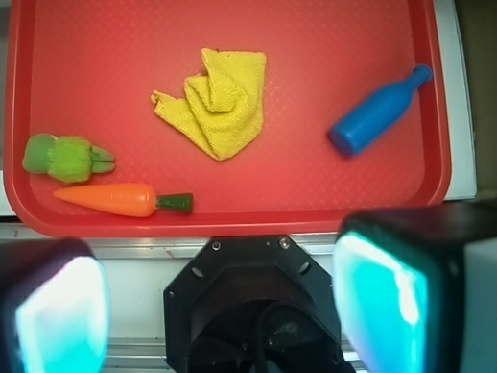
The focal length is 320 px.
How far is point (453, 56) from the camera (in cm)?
29.9
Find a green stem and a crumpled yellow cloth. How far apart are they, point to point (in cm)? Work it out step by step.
Green stem: at (176, 202), depth ≈ 28.0 cm
Crumpled yellow cloth: at (218, 101), depth ≈ 26.2 cm
Gap in the image plane ≈ 9.4 cm
Depth gap = 28.0 − 26.2 = 1.8 cm
Distance = √(gap in the image plane² + depth gap²) = √(9.4² + 1.8²) = 9.6 cm
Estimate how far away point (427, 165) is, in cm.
29.0
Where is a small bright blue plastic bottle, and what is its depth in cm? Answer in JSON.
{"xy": [375, 113], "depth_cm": 27.8}
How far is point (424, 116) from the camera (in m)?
0.294
